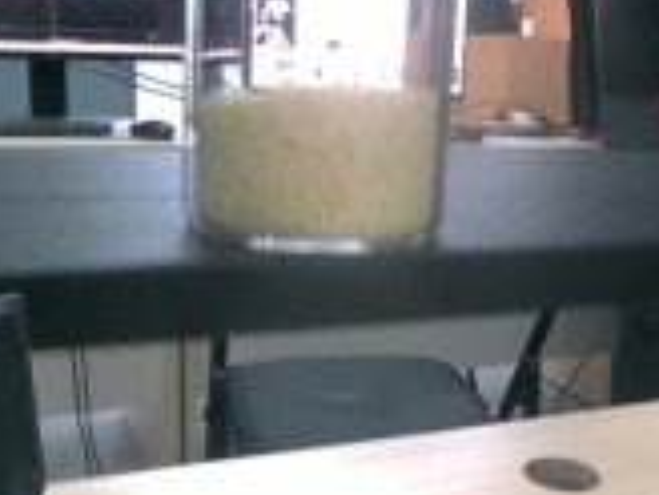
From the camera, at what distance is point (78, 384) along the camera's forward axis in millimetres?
1536

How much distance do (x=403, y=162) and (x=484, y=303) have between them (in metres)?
0.037

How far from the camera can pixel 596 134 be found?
1.907 meters

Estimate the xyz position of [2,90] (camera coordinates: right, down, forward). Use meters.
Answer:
(-1.493, -0.714, 4.068)

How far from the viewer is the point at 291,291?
0.176 meters

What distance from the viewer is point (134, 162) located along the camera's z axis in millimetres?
312

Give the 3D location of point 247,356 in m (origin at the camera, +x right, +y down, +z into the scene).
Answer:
(-0.145, 0.193, 1.552)

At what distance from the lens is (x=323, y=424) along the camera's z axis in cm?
112.4

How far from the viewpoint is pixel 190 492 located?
52.6cm

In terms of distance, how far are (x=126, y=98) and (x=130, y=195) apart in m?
2.296

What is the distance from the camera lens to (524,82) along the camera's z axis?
10.672ft

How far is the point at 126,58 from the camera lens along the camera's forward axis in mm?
1849

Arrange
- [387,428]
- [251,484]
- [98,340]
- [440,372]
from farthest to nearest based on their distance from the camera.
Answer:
[440,372] > [387,428] > [251,484] > [98,340]

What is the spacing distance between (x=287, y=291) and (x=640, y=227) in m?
0.105

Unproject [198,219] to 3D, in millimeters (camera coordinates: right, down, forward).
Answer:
(-28, -6, 192)

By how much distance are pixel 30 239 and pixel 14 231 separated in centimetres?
1.1

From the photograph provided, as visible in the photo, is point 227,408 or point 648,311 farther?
point 648,311

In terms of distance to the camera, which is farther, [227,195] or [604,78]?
[604,78]

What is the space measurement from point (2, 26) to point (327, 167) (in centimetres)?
174.0

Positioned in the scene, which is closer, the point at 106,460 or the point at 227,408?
the point at 227,408

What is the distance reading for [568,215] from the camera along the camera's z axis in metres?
0.241

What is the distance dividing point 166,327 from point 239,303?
15 mm

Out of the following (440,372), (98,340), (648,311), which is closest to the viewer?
(98,340)
